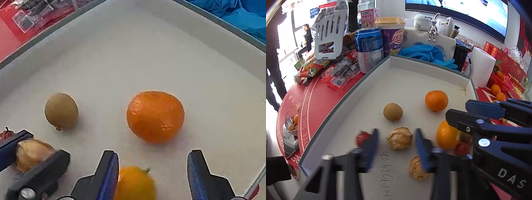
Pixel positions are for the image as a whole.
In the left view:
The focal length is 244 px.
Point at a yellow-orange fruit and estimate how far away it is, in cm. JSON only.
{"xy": [131, 197], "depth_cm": 12.1}
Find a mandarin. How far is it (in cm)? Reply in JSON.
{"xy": [155, 117], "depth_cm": 15.1}
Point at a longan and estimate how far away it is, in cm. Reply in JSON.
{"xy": [60, 111], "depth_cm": 16.7}
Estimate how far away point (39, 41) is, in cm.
20.3
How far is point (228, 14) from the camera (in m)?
0.22
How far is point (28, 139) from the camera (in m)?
0.15
